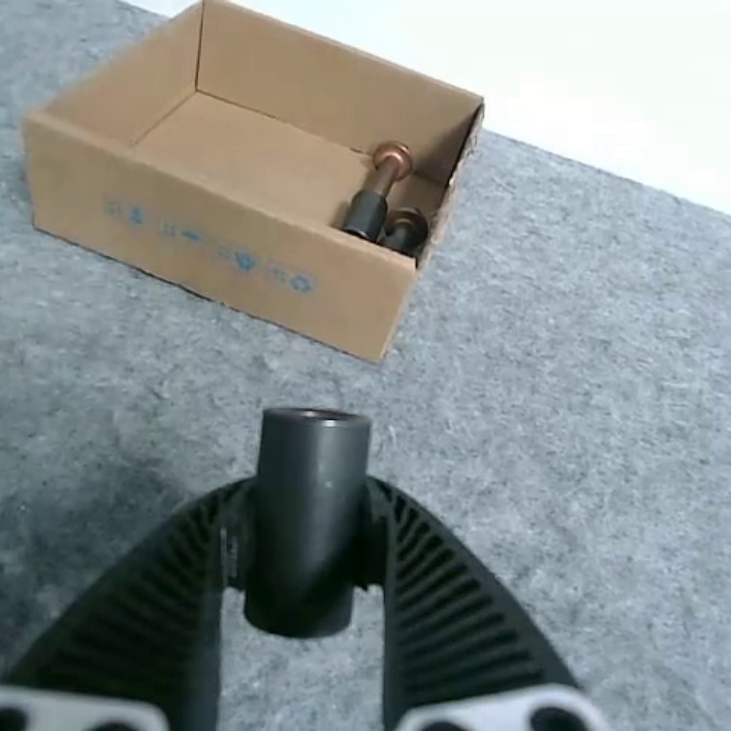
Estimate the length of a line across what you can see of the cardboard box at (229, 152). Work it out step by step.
True size ≈ 15.5 cm
Edge pixels: (68, 90), (440, 234)
Size in pixels = √((440 − 68)² + (234 − 90)²) = 399 px
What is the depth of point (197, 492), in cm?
21.6
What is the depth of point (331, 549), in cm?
11.7
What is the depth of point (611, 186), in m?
0.418
